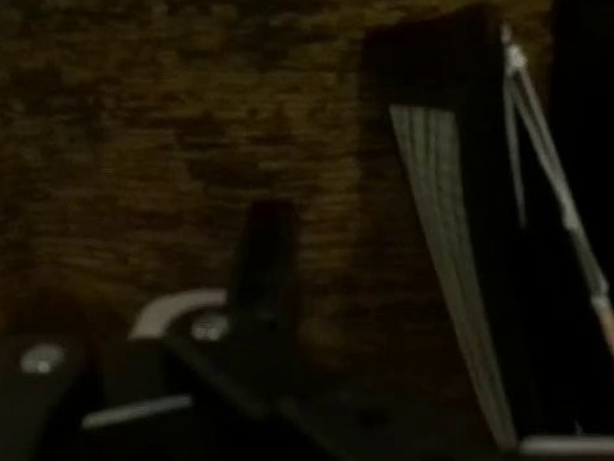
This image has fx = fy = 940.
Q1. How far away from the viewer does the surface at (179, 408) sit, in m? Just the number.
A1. 0.115

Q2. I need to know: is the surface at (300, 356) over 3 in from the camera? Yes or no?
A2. Yes

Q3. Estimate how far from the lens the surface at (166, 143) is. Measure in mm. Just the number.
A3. 234

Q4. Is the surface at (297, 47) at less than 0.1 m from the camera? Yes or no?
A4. No

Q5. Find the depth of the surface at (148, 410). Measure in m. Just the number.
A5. 0.115

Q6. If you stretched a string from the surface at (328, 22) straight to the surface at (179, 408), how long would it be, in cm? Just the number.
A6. 12.7

